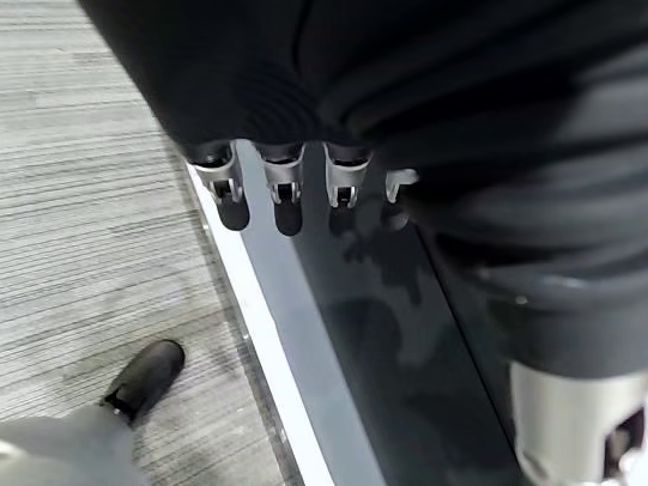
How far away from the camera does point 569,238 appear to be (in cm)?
4.7

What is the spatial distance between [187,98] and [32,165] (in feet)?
2.14

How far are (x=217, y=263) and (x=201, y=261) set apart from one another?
0.083ft

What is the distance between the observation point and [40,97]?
61.3 cm

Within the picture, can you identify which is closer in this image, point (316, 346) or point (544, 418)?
point (544, 418)

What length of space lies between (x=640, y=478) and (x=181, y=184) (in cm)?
66.8

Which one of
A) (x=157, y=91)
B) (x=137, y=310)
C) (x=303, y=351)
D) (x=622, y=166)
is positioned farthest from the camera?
(x=137, y=310)

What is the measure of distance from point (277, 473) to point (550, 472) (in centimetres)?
63.2

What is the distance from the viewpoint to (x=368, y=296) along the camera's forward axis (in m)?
0.55

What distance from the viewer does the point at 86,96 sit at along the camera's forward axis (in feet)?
2.10

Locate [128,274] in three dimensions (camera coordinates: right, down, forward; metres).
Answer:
(-0.304, 0.052, 0.589)

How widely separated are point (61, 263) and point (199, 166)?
21.35 inches

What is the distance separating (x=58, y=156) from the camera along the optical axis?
0.60 meters

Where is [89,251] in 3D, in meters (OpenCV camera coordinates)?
(-0.356, 0.016, 0.578)

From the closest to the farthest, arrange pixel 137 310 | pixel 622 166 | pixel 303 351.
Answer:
pixel 622 166, pixel 303 351, pixel 137 310

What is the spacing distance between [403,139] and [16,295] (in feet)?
2.14

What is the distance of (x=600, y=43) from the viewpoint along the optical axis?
39mm

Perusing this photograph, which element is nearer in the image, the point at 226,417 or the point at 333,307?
the point at 333,307

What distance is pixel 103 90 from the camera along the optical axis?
65.1 cm

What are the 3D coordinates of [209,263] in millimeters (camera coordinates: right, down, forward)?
(-197, 38, 637)

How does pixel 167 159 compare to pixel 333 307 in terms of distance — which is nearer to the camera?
pixel 333 307

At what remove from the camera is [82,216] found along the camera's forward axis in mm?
588

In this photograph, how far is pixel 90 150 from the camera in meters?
0.62
